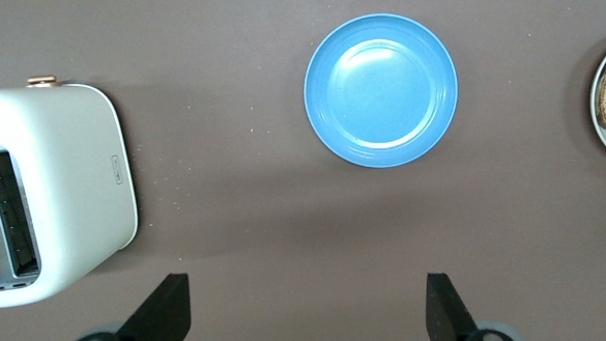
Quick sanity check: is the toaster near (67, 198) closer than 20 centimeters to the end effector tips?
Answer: No.
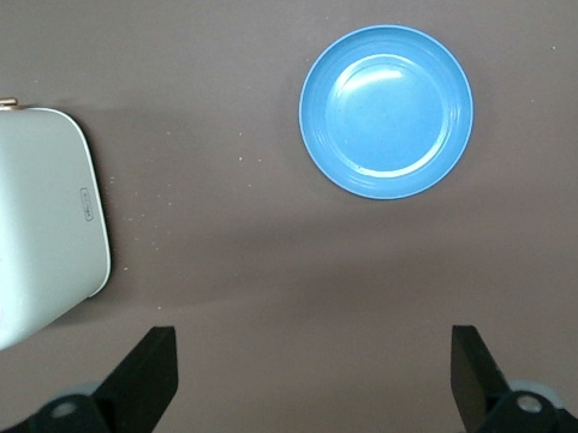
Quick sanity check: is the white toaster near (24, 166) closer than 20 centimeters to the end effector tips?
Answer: No.
